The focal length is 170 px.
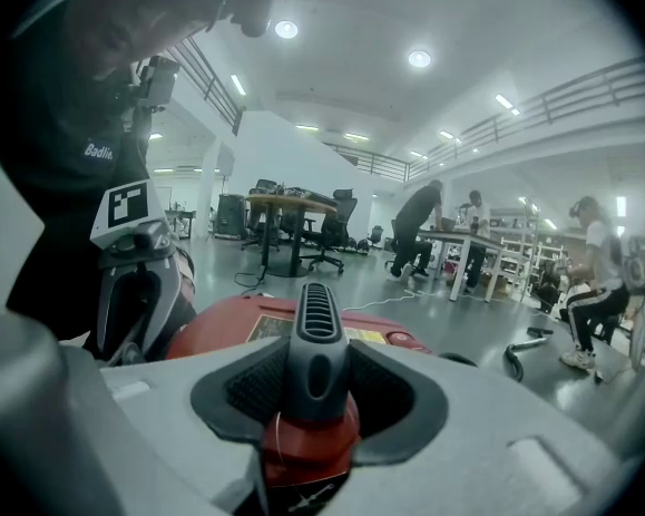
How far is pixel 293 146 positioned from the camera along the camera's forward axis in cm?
367.5

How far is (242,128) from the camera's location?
348.3cm

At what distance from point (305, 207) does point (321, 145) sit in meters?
3.222

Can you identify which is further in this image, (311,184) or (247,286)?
(311,184)

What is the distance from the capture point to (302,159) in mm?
3753

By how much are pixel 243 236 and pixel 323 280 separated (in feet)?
9.286

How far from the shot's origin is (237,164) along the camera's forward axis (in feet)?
11.697

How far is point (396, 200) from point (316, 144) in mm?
4132

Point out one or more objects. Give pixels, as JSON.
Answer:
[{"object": "handle", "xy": [320, 347]}]

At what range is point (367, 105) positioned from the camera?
15.532ft

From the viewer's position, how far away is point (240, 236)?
12.091 ft

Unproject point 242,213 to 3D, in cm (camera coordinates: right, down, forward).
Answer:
(-179.7, -99.5, 348.4)

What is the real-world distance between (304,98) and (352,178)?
4334 mm

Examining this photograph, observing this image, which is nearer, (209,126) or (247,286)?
(247,286)

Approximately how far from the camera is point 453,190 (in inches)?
135.63

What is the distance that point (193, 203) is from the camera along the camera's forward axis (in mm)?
4516

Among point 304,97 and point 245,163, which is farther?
point 304,97

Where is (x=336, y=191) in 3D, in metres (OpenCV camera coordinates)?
(0.217, -0.995, 2.393)
